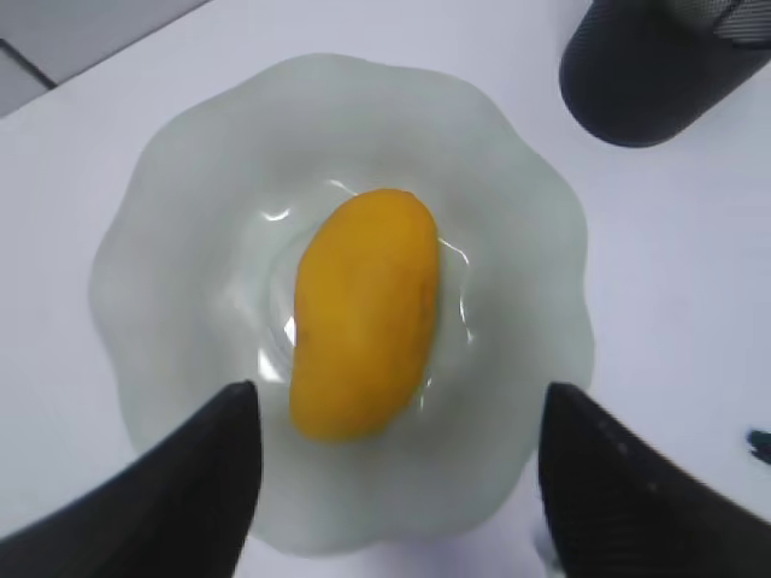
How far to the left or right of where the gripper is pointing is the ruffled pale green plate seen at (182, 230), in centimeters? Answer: left 9.6 cm
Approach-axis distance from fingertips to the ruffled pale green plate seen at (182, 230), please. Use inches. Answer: 6.2 in
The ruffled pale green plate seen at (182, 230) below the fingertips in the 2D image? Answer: no
